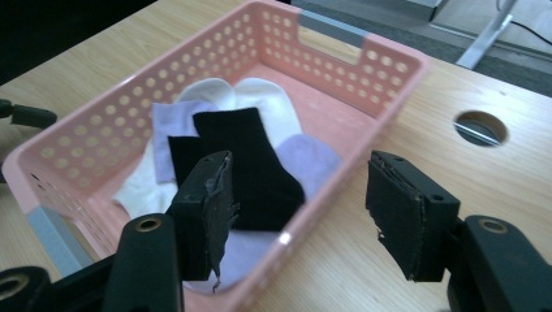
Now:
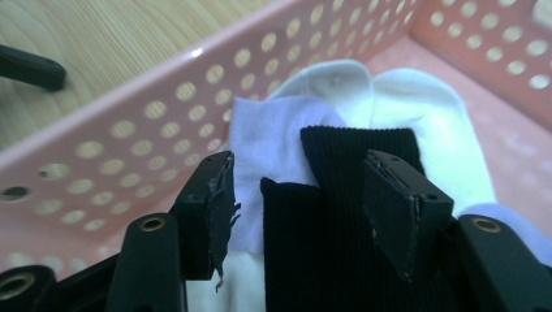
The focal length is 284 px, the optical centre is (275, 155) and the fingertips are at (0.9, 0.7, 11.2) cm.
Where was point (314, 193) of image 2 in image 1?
[197, 139]
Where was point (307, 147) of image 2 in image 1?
[195, 122]
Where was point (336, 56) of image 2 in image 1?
[207, 77]
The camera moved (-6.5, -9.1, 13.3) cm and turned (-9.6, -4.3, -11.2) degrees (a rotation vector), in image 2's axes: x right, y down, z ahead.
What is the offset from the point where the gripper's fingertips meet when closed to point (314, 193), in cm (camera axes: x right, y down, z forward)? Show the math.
In image 1: (197, 139)
Lens distortion: small
Corrected for the turn = (197, 139) rotated by (9.6, 4.3, 11.2) degrees = (227, 78)
Shift in y = 78 − 193 = -115 px
Pixels from centre = 78 − 155 = -77 px
Depth = (focal length × move down − pixels from centre × move ahead) / shift = (284 × (-9.1) − (-77) × 13.3) / (-115) = (-2584.4 − (-1024.1)) / (-115) = -1560.3 / (-115) = 13.6 cm
Right of the camera = (x − centre x) × depth / focal length = (314 − 275) × 13.6 / 284 = 1.9 cm
Down from the camera = (y − centre y) × depth / focal length = (193 − 155) × 13.6 / 284 = 1.8 cm
Offset = (right, down, depth) − fingertips = (1.9, 1.8, 13.6) − (0.9, 0.7, 11.2) = (1.0, 1.1, 2.4) cm
Between the fingers? no
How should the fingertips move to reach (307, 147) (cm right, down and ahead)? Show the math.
In image 1: (195, 122)
Lens distortion: small
Corrected for the turn = (195, 122) rotated by (9.6, 4.3, 11.2) degrees = (228, 60)
Shift in y = 60 − 147 = -87 px
Pixels from centre = 60 − 155 = -95 px
Depth = (focal length × move down − pixels from centre × move ahead) / shift = (284 × (-9.1) − (-95) × 13.3) / (-87) = (-2584.4 − (-1263.5)) / (-87) = -1320.9 / (-87) = 15.2 cm
Right of the camera = (x − centre x) × depth / focal length = (307 − 275) × 15.2 / 284 = 1.7 cm
Down from the camera = (y − centre y) × depth / focal length = (147 − 155) × 15.2 / 284 = -0.4 cm
Offset = (right, down, depth) − fingertips = (1.7, -0.4, 15.2) − (0.9, 0.7, 11.2) = (0.8, -1.1, 4.0) cm
Between the fingers? no
